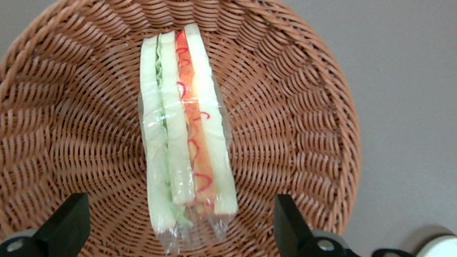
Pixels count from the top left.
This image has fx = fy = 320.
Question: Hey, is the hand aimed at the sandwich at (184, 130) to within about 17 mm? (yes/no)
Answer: no

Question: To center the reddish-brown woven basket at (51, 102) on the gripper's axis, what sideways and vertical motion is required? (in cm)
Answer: 12.0 cm to the left, 3.1 cm up

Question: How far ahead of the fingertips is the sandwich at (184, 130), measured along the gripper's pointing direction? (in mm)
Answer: 32 mm

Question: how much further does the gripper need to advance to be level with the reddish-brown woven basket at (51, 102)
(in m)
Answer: 0.110 m

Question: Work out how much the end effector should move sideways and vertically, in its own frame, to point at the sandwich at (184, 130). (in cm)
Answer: 0.2 cm to the left, 2.8 cm up

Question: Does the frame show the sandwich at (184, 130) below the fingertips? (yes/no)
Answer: no

